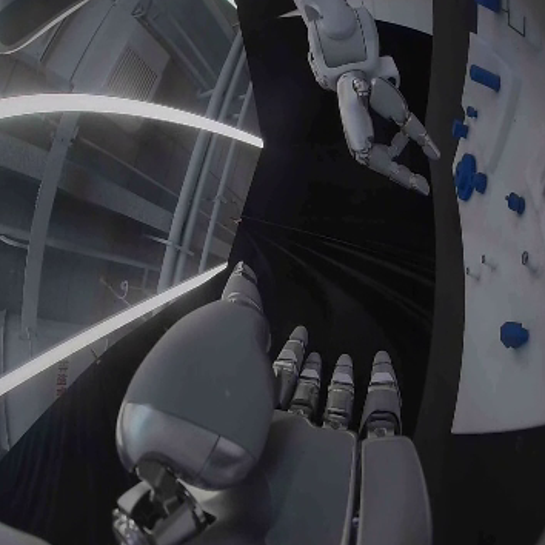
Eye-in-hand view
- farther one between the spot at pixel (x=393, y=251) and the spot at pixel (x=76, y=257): spot at pixel (x=76, y=257)
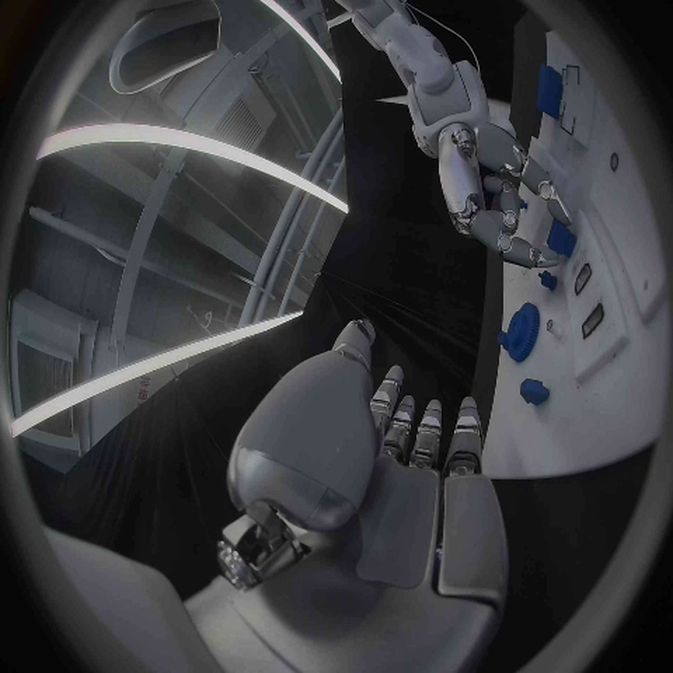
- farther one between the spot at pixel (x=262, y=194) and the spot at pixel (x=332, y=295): spot at pixel (x=262, y=194)
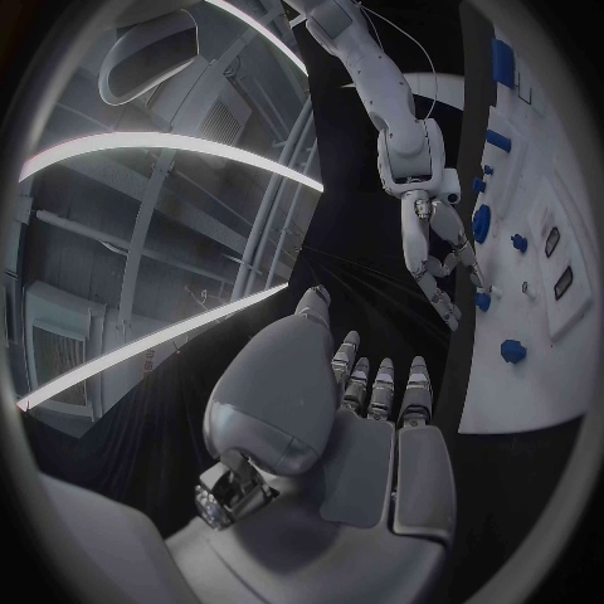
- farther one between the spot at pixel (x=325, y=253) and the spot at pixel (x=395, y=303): spot at pixel (x=325, y=253)
